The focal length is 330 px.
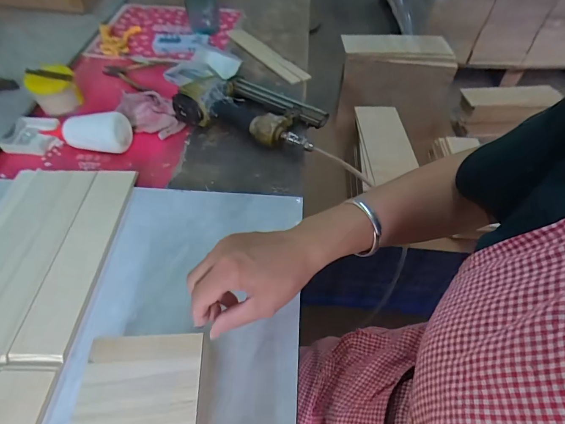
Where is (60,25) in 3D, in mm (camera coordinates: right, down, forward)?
(-534, -449, 801)

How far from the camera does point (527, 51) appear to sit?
1.753 metres

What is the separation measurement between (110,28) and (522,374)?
3.262 ft

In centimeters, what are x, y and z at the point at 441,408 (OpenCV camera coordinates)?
(8.5, 10.5, 17.7)

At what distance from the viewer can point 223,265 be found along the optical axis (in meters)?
0.280

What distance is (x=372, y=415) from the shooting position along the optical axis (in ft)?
1.081

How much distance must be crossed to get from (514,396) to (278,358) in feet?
0.816

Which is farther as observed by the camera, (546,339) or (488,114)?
(488,114)

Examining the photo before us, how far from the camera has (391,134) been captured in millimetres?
729

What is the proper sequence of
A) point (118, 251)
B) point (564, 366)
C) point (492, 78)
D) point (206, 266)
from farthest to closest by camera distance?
point (492, 78), point (118, 251), point (206, 266), point (564, 366)

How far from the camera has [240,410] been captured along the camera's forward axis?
33.1 cm

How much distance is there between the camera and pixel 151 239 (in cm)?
44.2

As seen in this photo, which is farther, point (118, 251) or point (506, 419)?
point (118, 251)

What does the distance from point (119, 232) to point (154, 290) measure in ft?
0.334

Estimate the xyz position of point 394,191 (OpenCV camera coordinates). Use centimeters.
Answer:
(11.5, -2.1, 34.0)

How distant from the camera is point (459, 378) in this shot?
0.571 ft

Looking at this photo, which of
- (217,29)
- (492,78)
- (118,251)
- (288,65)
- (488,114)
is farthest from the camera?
(492,78)

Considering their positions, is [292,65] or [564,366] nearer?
[564,366]

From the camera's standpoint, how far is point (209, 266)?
0.298m

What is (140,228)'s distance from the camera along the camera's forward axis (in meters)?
0.449

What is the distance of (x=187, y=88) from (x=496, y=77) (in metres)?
1.940

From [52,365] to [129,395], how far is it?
12.6cm

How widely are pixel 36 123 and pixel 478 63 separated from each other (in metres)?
2.016
